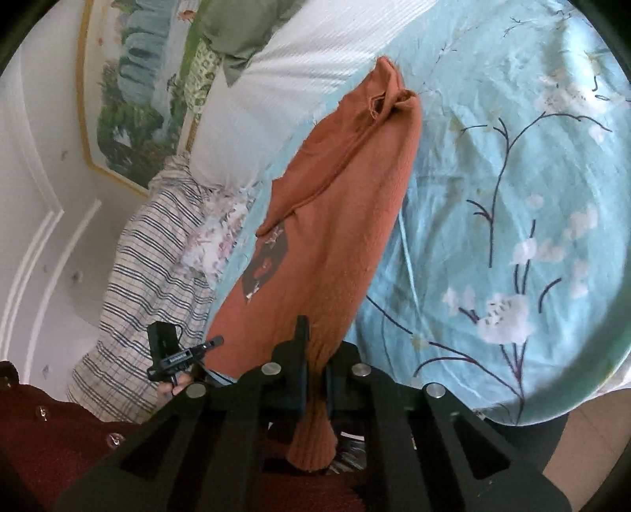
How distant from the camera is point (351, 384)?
0.263ft

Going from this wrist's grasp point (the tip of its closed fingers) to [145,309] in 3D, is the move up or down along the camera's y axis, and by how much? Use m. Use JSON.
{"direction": "down", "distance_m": 0.139}

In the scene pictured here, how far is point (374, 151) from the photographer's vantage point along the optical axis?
9.74 inches

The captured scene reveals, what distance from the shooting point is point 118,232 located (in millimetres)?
2144

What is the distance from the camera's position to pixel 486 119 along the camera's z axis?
0.340 ft

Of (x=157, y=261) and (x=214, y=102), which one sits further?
(x=157, y=261)

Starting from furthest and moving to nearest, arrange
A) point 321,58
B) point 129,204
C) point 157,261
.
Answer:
point 129,204 > point 157,261 > point 321,58

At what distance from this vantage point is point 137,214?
0.875 metres

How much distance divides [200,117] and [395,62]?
811mm

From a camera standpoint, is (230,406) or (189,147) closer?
(230,406)

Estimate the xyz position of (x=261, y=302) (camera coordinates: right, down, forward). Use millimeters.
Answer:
(-80, 66, 366)

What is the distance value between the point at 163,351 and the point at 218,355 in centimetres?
12.4

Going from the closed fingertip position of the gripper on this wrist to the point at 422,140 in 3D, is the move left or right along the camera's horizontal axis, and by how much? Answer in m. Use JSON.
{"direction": "right", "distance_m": 0.086}

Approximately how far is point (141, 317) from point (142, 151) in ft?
3.842

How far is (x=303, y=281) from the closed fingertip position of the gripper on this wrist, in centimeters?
13.2

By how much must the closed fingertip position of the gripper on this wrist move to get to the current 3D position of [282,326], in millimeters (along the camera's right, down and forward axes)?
(-35, 35, 126)

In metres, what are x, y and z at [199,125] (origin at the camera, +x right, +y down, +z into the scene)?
(-0.465, -0.550, 0.804)

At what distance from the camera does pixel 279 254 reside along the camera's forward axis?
422mm

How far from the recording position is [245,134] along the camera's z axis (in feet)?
2.484

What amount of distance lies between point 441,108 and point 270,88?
633 mm

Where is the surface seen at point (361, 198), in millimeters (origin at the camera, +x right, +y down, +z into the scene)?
(43, -56, 214)

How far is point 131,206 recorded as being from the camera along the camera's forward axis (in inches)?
66.75

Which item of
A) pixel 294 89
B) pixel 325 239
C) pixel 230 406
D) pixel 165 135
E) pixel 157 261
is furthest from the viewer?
pixel 165 135

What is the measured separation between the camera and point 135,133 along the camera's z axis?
1.050m

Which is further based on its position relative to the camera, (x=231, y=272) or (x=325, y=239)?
(x=231, y=272)

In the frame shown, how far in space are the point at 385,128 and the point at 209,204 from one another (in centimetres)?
100.9

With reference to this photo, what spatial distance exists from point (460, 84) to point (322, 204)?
250 millimetres
